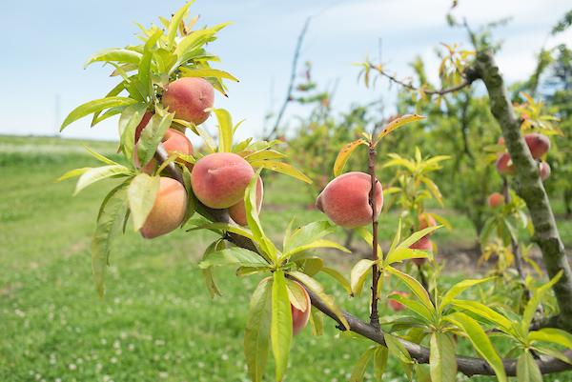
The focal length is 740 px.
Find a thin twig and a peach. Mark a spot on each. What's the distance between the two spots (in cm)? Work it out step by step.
Thin twig: at (374, 233), depth ≈ 71.4 cm
Peach: at (350, 200), depth ≈ 73.4 cm
Difference in the image plane ≈ 3.9 cm
Depth difference = 73.4 - 71.4 = 2.0 cm
Distance = √(difference in the image plane² + depth difference²) = √(3.9² + 2.0²) = 4.4 cm
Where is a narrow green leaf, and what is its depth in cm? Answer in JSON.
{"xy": [107, 232], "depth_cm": 62.9}
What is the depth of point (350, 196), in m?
0.734
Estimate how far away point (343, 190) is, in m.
0.739
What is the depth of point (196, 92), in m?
0.728
